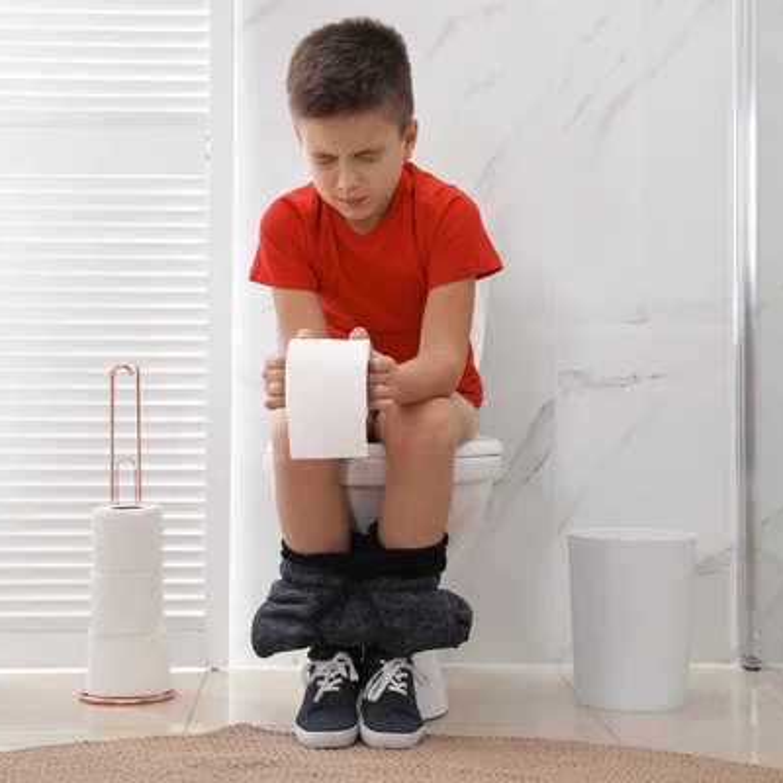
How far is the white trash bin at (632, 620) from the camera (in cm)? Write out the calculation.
Edges: (632, 528), (632, 712)
Physical size ≈ 28.1 cm
Apparent size = 712 − 528 = 184 px
Focal length ≈ 1350 px
Distance from the camera = focal length × physical size ÷ apparent size = 1350 × 28.1 ÷ 184 = 206.2 cm
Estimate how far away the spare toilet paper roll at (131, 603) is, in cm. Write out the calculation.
Edges: (90, 603), (162, 603)
Physical size ≈ 11.2 cm
Apparent size = 162 − 90 = 72 px
Distance from the camera = focal length × physical size ÷ apparent size = 1350 × 11.2 ÷ 72 = 210.0 cm
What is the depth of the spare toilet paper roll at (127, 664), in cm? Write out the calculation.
Edges: (86, 664), (170, 665)
Physical size ≈ 13.0 cm
Apparent size = √((170 − 86)² + (665 − 664)²) = 84 px
Distance from the camera = focal length × physical size ÷ apparent size = 1350 × 13.0 ÷ 84 = 208.9 cm
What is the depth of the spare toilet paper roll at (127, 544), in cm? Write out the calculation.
Edges: (92, 539), (162, 539)
Physical size ≈ 10.9 cm
Apparent size = 162 − 92 = 70 px
Distance from the camera = focal length × physical size ÷ apparent size = 1350 × 10.9 ÷ 70 = 210.2 cm
